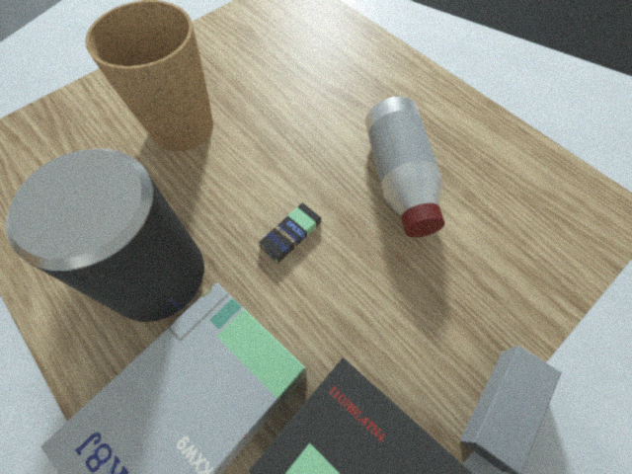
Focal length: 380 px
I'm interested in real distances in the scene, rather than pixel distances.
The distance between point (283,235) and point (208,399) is 13 centimeters.
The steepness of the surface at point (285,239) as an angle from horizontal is 0°.
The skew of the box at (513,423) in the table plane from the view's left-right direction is 55°.
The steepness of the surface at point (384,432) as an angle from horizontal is 0°.
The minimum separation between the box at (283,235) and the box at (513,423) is 16 centimeters.
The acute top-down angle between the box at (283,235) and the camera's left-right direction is 47°.
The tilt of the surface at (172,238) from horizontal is 90°.
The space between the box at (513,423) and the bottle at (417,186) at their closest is 9 centimeters.
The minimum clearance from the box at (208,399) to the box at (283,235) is 4 centimeters.
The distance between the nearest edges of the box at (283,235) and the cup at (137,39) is 12 centimeters.
